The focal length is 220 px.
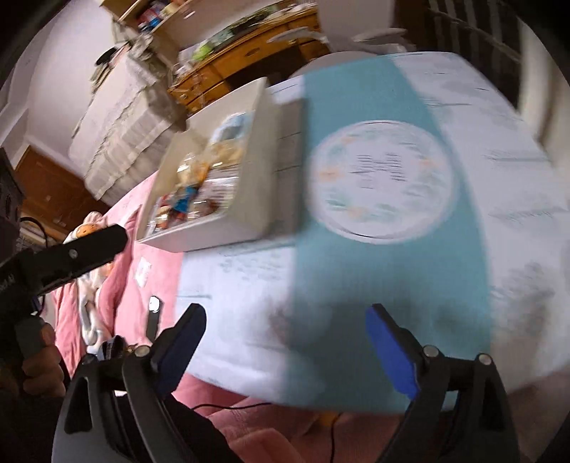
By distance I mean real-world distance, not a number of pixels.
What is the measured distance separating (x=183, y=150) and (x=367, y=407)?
1.890 feet

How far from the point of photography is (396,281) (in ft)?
0.66

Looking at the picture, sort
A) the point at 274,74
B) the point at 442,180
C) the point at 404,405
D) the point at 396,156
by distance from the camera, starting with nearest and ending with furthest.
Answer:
the point at 404,405
the point at 442,180
the point at 396,156
the point at 274,74

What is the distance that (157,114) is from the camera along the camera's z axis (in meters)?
1.06

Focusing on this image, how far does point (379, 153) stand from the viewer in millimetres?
259

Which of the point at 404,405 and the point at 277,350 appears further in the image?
the point at 277,350

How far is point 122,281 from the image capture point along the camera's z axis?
732 mm

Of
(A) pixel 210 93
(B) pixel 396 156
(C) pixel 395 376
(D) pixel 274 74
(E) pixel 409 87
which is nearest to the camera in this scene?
(C) pixel 395 376

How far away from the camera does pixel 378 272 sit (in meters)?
0.21

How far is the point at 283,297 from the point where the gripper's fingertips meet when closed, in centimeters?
12.6

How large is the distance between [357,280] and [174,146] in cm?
46.7

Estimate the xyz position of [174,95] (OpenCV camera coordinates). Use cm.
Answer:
(-71.7, -95.7, 102.0)

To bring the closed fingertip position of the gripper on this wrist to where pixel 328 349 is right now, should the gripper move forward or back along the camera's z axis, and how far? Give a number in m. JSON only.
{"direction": "forward", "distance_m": 0.079}

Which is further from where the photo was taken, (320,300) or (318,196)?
(318,196)

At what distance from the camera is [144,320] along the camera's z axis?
0.61 m

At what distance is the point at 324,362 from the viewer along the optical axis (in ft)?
0.67

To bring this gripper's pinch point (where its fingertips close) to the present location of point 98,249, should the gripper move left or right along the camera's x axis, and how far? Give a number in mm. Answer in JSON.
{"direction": "left", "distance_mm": 105}

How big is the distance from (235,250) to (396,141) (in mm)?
281

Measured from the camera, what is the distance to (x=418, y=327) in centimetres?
17.4

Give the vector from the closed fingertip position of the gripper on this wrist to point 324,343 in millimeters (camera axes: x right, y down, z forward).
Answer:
(39, 67, 83)

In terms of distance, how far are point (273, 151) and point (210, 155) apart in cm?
10.2

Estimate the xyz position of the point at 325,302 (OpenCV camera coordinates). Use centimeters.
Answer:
(4.3, 6.1, 22.8)

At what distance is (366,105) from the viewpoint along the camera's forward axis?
300 mm

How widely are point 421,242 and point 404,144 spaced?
0.14 m

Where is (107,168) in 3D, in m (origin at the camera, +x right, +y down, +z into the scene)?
(-1.629, -0.697, 1.393)

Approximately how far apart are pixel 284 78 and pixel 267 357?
5.828 feet
